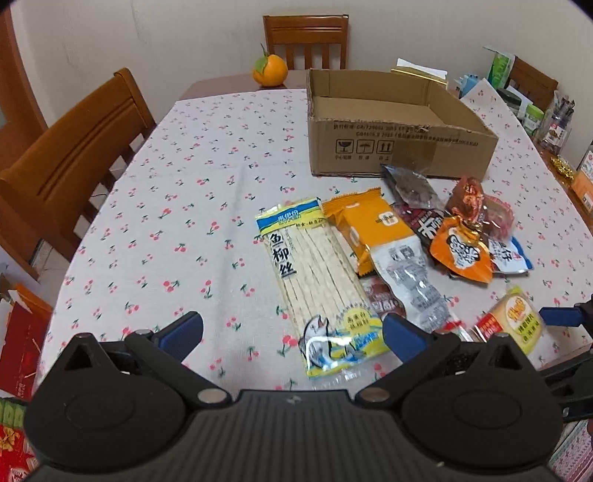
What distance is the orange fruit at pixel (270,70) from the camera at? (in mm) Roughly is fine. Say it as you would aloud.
five hundred twelve millimetres
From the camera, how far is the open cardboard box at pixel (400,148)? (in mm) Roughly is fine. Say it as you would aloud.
two hundred ninety-three millimetres
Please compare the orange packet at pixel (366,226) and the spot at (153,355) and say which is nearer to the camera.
the spot at (153,355)
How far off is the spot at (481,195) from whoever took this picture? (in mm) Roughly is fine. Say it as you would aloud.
two hundred fifty-four millimetres
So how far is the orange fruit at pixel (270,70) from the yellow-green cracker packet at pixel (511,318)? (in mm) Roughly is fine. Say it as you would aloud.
six hundred ten millimetres
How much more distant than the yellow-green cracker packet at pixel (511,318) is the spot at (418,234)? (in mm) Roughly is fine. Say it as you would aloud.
sixty-seven millimetres
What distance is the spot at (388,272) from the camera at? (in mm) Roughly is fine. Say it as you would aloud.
two hundred seventeen millimetres
